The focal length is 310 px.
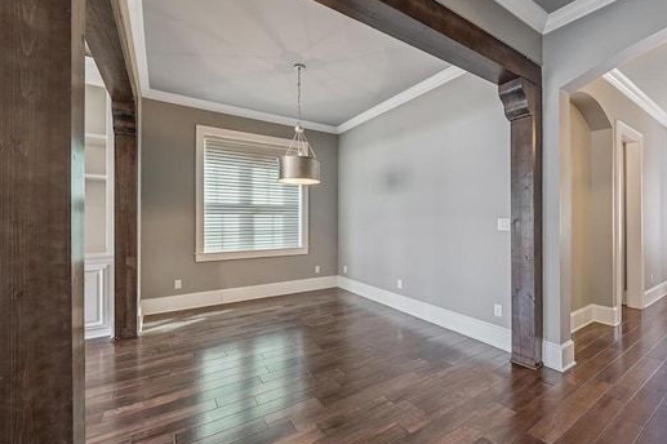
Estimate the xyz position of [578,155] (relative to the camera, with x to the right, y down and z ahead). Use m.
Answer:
(2.84, -0.77, 3.47)

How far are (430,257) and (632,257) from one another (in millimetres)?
2885

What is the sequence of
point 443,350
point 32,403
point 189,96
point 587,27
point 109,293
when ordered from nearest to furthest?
point 32,403 → point 587,27 → point 443,350 → point 109,293 → point 189,96

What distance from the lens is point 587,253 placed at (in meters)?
3.61

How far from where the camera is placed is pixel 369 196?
480 cm

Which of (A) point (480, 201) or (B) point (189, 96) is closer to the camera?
(A) point (480, 201)

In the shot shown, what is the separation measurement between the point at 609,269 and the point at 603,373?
5.38 ft

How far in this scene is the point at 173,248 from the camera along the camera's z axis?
432 cm

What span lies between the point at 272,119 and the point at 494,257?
12.2 ft

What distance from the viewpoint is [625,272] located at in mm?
4172

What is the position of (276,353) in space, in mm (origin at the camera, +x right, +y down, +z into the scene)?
(-510, 1204, 2937)

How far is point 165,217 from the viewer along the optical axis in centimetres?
427

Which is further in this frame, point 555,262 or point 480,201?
point 480,201

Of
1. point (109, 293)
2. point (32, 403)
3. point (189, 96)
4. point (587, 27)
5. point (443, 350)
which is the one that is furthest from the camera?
point (189, 96)

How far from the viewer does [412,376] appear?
2.47 meters

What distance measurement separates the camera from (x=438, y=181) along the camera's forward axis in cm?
363

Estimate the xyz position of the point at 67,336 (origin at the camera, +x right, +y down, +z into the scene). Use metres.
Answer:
(-0.74, 0.32, 0.93)

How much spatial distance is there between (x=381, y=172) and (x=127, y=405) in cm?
370

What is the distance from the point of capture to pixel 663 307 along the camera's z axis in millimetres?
4045

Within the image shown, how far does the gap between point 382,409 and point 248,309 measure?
8.84 feet

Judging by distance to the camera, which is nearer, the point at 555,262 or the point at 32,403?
the point at 32,403

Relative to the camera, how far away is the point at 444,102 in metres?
3.52

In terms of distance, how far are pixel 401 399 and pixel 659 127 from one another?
5899 millimetres
